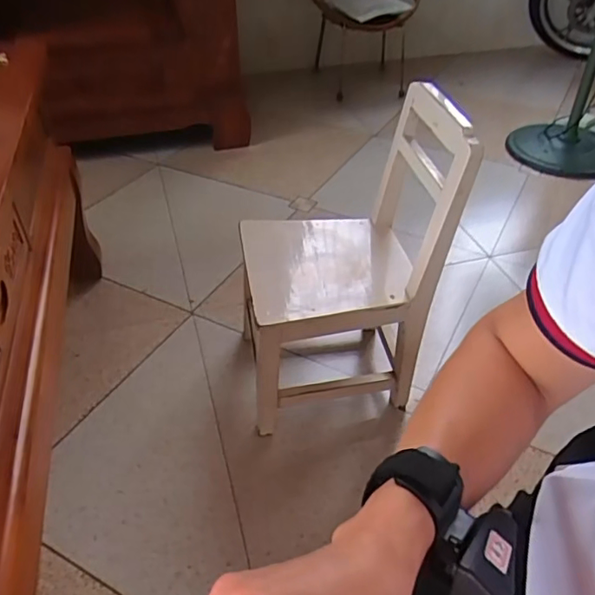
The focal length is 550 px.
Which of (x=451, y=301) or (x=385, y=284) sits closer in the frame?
(x=385, y=284)

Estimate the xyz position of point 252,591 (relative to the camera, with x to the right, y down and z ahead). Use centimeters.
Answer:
(-1.9, 12.2, 22.9)

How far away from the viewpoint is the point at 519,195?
1861 millimetres

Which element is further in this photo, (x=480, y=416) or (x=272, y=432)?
(x=272, y=432)

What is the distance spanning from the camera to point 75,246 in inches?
52.06

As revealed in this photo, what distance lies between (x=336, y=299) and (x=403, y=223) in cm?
72.2

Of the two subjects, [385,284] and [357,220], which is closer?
[385,284]

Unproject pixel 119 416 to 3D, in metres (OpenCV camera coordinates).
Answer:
(-0.352, 0.236, 1.090)

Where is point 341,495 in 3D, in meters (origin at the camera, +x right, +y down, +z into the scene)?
(0.077, 0.348, 0.970)

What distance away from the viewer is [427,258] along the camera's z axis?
2.909ft

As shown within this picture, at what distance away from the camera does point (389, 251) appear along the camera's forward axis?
1.081 meters

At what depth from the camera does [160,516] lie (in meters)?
0.931

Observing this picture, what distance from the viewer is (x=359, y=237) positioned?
110.6 centimetres

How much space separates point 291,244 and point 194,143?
1.167 meters

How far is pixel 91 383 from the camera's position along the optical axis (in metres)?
1.149

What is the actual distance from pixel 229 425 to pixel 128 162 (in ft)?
3.935

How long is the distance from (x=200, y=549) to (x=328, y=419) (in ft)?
1.105

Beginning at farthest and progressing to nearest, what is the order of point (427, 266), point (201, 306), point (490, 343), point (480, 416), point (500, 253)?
point (500, 253), point (201, 306), point (427, 266), point (490, 343), point (480, 416)

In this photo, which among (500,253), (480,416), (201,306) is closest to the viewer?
(480,416)

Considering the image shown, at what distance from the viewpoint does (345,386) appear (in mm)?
1053

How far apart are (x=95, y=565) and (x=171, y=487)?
166mm

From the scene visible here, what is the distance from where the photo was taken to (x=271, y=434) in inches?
41.96

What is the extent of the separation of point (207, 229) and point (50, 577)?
972 mm
